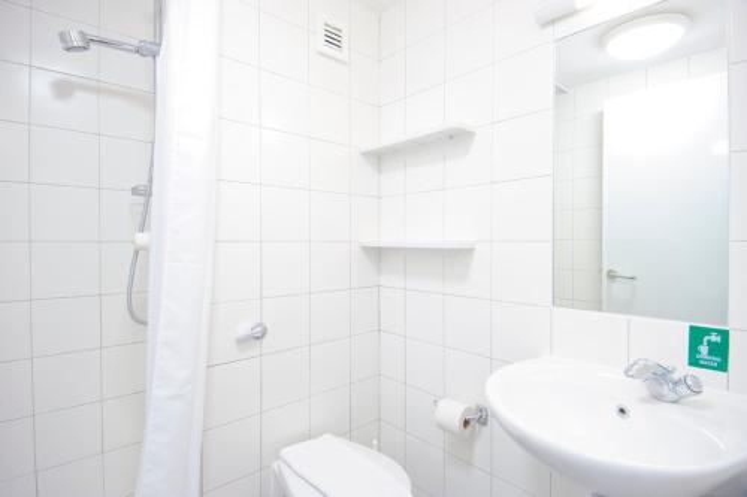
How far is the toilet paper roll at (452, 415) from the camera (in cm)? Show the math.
Opposite edges: (433, 412), (471, 412)
Actual span: about 13.7 cm
Apparent span = 471 - 433 = 38 px
Focal length: about 370 px
Depth = focal length * actual span / apparent span = 370 * 13.7 / 38 = 133.4 cm
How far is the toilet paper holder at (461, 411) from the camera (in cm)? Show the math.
Opposite edges: (434, 410), (488, 419)
Actual span: about 20.2 cm
Apparent span = sqrt((488 - 434)^2 + (419 - 410)^2) = 55 px
Depth = focal length * actual span / apparent span = 370 * 20.2 / 55 = 135.9 cm
